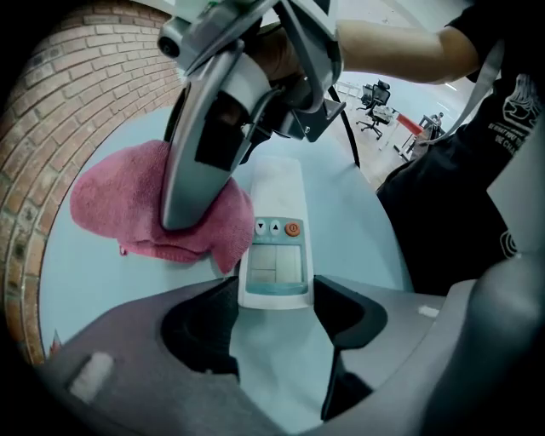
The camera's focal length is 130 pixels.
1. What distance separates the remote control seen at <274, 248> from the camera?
approx. 3.5 inches
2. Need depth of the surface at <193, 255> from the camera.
approx. 4.0 inches
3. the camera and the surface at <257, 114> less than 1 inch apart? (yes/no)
no
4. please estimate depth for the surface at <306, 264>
approx. 2.9 inches
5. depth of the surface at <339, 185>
approx. 6.5 inches
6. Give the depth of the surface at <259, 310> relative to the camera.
approx. 3.4 inches
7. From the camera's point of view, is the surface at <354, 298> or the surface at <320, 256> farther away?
the surface at <320, 256>
